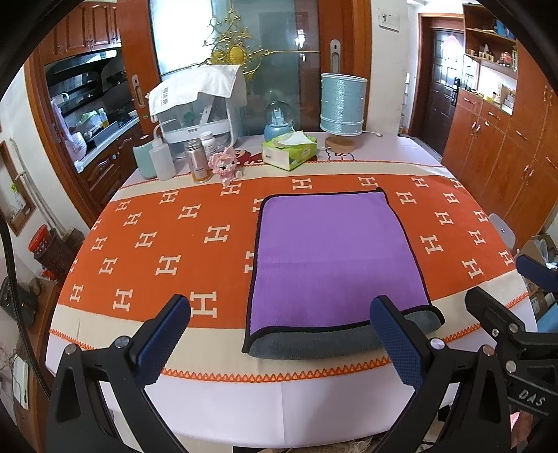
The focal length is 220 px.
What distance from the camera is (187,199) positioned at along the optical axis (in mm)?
499

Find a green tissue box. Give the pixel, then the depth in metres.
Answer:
[289,153], 0.513 metres

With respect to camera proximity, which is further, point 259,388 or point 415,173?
point 415,173

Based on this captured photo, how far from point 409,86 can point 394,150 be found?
274.2 cm

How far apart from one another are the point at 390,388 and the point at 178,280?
376 mm

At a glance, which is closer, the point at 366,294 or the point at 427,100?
the point at 366,294

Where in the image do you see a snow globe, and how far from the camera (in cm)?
(279, 122), 62.2 cm

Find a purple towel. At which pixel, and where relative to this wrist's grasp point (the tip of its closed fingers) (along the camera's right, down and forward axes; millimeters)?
(331, 258), offset (90, 2, 223)

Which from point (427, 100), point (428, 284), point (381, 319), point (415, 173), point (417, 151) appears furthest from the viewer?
point (427, 100)

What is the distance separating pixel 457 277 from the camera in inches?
11.83

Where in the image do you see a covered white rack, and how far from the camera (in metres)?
(198,108), 0.568 metres

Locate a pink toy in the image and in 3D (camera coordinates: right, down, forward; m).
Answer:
[226, 168], at (-0.125, -0.167, 0.502)

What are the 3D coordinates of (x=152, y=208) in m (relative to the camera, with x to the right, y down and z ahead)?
(-0.327, -0.072, 0.490)

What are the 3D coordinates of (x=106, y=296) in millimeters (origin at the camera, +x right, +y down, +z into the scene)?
(-342, 121, 317)

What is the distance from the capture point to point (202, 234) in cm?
41.4

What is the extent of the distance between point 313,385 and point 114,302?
37.3cm

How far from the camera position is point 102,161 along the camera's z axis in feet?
3.682

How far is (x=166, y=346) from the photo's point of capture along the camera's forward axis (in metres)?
0.080

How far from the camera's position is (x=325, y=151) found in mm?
631

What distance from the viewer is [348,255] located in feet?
1.161

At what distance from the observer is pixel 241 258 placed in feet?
1.216

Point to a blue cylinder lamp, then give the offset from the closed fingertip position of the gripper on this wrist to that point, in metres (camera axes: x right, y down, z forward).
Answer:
(343, 104), offset (0.185, -0.405, 0.372)

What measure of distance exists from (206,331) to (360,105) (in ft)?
2.176
